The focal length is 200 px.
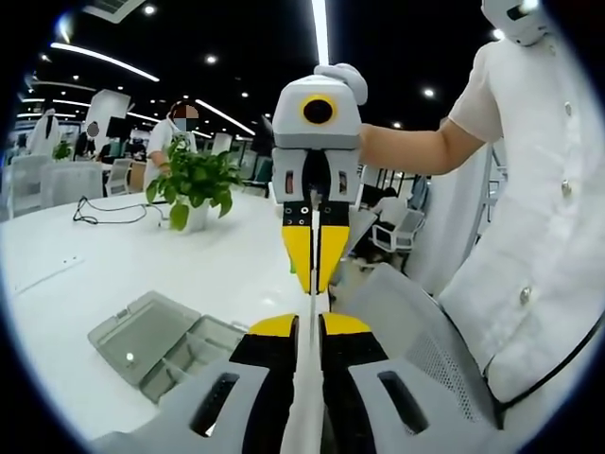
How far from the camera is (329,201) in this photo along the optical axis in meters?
0.149

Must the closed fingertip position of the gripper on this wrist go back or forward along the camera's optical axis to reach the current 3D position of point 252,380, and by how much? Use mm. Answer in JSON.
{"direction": "back", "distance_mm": 66}

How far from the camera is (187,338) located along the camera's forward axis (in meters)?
0.191

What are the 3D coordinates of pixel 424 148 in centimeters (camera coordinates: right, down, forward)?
(19.9, -12.9, 27.5)

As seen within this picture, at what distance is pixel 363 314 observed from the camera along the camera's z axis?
1.009 ft

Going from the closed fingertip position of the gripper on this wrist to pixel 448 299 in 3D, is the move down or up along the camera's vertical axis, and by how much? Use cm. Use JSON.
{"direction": "down", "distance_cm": 3.1}

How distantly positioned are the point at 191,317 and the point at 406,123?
4450 millimetres

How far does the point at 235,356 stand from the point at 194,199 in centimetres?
62.5

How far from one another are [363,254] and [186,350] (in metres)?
2.896

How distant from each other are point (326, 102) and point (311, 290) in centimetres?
13.6

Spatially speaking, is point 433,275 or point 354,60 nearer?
point 433,275

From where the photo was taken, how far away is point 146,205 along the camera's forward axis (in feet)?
2.380

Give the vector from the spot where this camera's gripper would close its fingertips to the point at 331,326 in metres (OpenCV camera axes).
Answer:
(0.008, -0.010, -0.029)

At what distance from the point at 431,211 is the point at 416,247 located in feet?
1.765

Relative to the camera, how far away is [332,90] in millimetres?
125

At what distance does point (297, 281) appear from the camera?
0.504m

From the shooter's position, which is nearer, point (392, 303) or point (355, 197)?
point (355, 197)

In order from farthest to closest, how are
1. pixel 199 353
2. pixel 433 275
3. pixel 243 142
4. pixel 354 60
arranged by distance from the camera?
pixel 243 142, pixel 354 60, pixel 433 275, pixel 199 353

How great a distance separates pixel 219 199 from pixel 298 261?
58.1 centimetres

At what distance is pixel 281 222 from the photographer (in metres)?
1.079

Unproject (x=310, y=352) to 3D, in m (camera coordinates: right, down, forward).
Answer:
(0.006, 0.206, 0.277)

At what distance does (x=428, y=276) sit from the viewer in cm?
197.8

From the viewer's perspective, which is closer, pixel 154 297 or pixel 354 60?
pixel 154 297

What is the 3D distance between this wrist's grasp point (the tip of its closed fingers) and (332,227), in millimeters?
63

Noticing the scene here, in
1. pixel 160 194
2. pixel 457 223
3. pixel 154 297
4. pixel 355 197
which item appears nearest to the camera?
pixel 355 197

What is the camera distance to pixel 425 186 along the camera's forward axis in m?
2.480

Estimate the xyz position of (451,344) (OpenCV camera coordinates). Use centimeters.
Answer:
(16.0, 13.1, 14.6)
